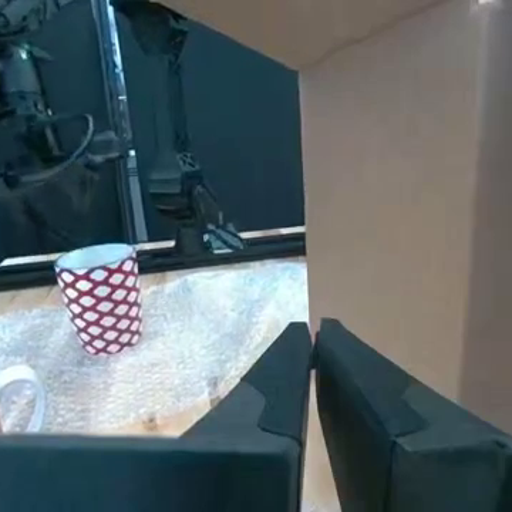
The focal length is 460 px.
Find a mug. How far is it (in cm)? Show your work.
Location: (97, 270)
Edge pixels: (65, 304), (140, 295)
Apparent size = sqrt((140 - 65)**2 + (304 - 295)**2) = 76 px
Actual size ~ 7.6 cm
Distance = focal length * actual size / apparent size = 460 * 7.6 / 76 = 46.0 cm
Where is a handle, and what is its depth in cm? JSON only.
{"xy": [17, 374], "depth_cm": 30.3}
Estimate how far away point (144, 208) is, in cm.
142.8
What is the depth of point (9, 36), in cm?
43.6
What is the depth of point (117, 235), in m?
1.445
